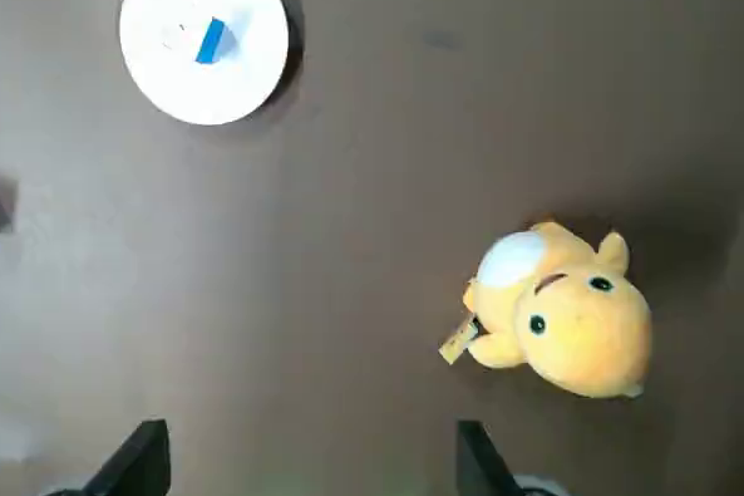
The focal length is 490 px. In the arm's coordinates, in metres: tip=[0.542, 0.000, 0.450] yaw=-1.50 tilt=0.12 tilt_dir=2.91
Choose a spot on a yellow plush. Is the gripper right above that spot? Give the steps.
Yellow plush: at (556, 305)
Spot straight below the gripper: (351, 215)
Error right in the image ≈ 0.174 m
Error up in the image ≈ -0.046 m
Image right, in the arm's axes = (cos(yaw), sin(yaw)) = (cos(-1.50), sin(-1.50)) = (0.071, -0.997)
Image up, in the arm's axes = (-sin(yaw), cos(yaw)) = (0.997, 0.071)
Move = error right × image right + error up × image up = 0.174 × (0.071, -0.997) + (-0.046) × (0.997, 0.071) = (-0.034, -0.177) m
New position = tip + move = (0.542, 0.000) + (-0.034, -0.177) = (0.508, -0.177) m
Length of the move = √((-0.034)² + (-0.177)²) = 0.180 m
Lined up (within 0.02 m)? 0.180 ≥ 0.02, so no
